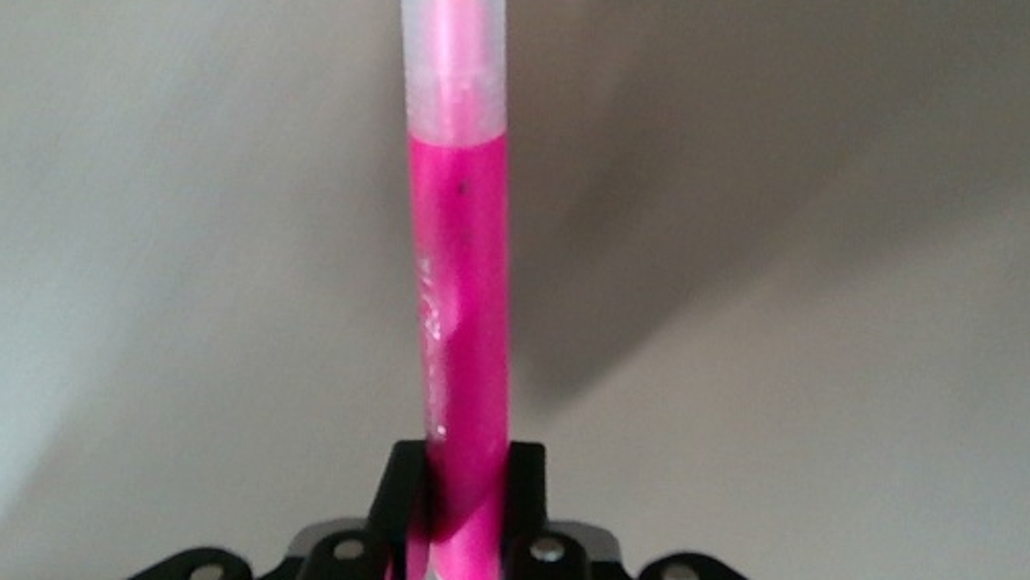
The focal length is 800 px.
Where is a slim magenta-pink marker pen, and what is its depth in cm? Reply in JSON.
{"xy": [457, 305], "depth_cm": 13.2}
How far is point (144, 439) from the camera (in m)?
0.196
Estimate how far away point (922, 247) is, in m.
0.159
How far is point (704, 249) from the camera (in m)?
0.161
